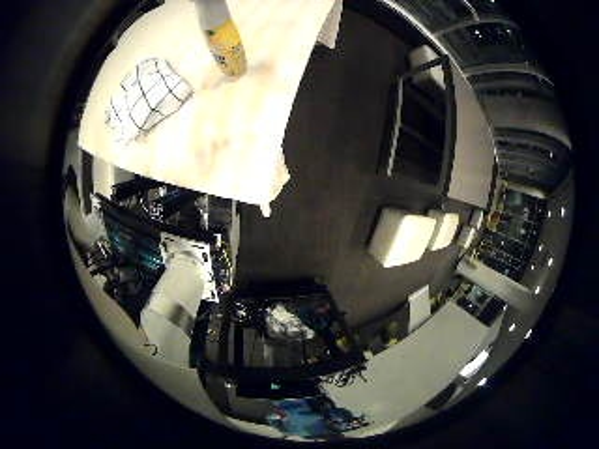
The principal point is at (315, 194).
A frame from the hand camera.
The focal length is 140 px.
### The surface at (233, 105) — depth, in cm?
25.7 cm

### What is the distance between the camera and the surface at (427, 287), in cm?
224.6 cm

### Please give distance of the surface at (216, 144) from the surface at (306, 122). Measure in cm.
77.8 cm

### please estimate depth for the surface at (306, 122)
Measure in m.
0.942 m

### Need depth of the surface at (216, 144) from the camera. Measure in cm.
26.1 cm

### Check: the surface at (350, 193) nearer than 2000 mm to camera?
yes

